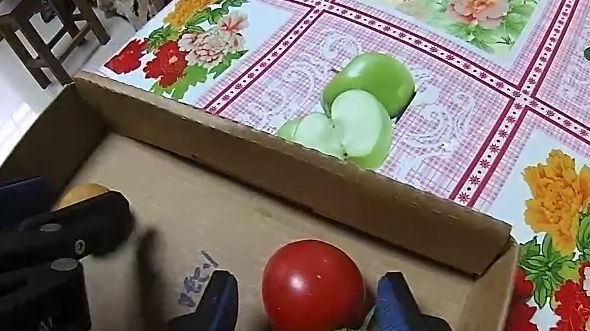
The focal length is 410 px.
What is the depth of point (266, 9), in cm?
23.3
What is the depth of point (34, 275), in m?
0.07
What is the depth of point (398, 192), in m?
0.12
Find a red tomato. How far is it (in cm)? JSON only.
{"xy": [313, 290], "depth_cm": 11.0}
